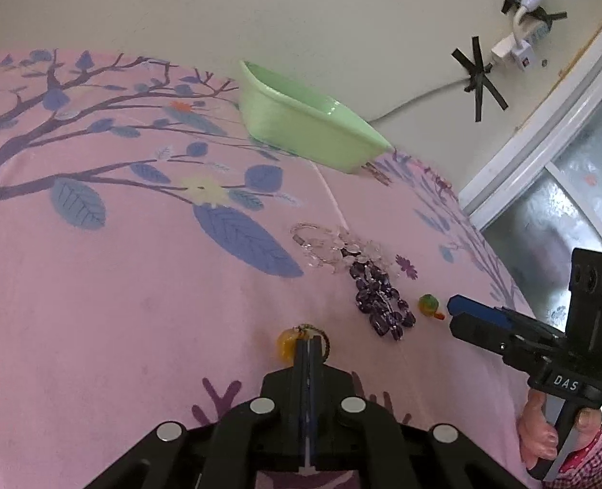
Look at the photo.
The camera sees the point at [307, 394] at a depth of 8.3 cm.
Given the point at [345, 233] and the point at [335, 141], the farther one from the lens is the point at [335, 141].
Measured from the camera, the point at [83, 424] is 6.3 cm away.
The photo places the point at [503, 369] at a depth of 22.7 cm.
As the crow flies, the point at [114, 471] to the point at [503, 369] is 32.0 cm.
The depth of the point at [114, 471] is 4.3 cm.
